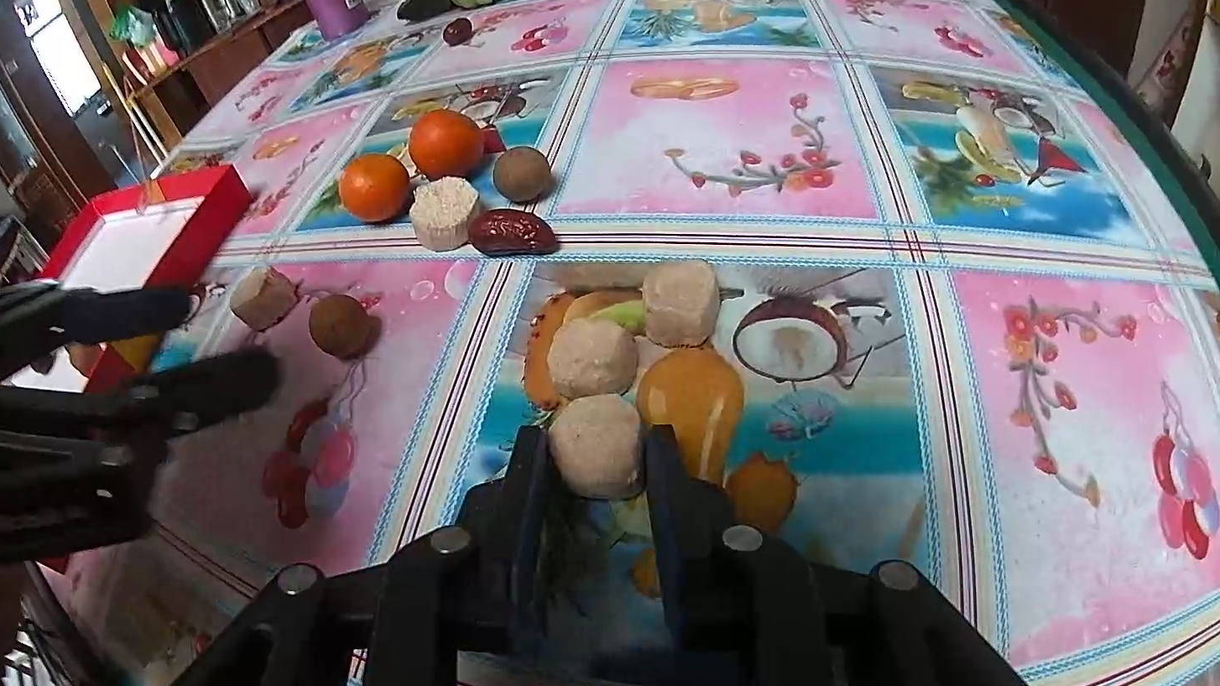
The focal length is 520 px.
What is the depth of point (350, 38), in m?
0.466
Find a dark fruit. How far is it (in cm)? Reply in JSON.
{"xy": [459, 29], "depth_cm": 34.5}
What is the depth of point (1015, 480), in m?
0.098
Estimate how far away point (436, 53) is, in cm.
34.9
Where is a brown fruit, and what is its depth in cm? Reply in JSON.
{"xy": [524, 177], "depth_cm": 19.2}
